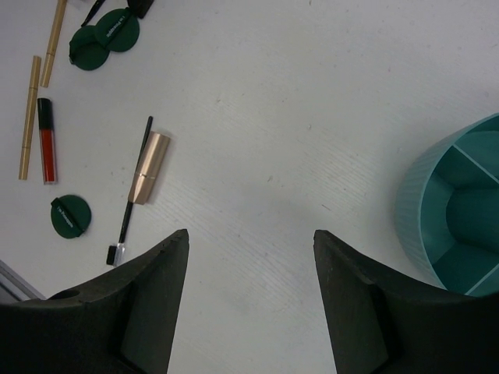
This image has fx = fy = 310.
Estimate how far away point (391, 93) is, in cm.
29.3
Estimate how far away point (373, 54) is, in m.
0.297
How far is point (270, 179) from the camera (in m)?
0.314
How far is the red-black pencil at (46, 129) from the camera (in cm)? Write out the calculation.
True size ~ 10.1 cm
Opposite edges: (44, 98), (50, 183)
Apparent size = sqrt((50 - 44)**2 + (183 - 98)**2) = 85 px
Distance from the camera = focal length * true size / apparent size = 310 * 10.1 / 85 = 36.8 cm
